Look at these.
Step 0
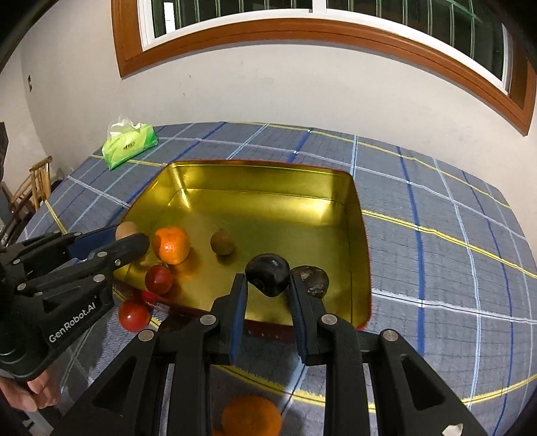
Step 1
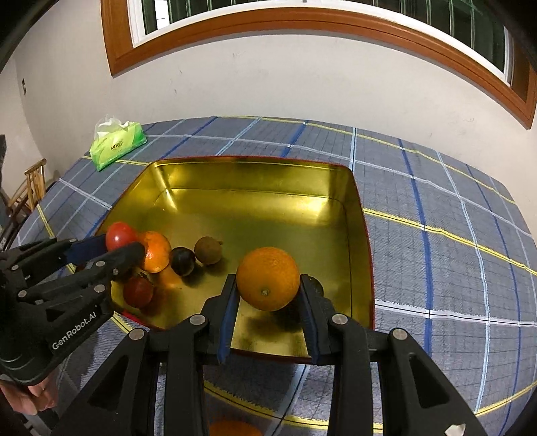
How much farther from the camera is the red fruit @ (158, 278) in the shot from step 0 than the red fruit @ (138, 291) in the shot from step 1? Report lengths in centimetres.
2.4

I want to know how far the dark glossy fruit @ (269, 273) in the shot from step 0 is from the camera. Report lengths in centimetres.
11.3

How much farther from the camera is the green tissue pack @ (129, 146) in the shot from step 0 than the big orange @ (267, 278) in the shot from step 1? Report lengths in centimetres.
26.7

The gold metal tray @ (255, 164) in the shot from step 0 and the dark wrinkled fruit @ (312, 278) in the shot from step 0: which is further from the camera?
gold metal tray

